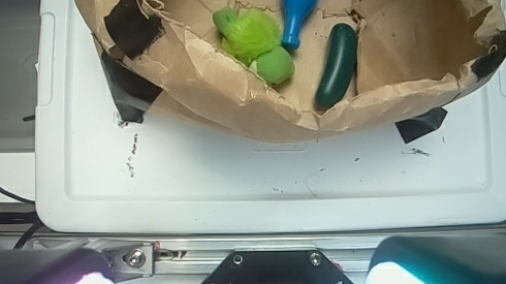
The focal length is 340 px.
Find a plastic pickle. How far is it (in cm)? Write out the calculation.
Pixel: (338, 65)
Edges: (325, 65), (355, 72)
Apparent size = √((355 - 325)² + (72 - 65)²) = 31 px
Real size ≈ 2.5 cm
Distance = focal length × real size / apparent size = 340 × 2.5 / 31 = 27.4 cm
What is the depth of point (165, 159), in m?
0.279
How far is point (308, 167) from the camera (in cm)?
27.6
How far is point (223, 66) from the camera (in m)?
0.156
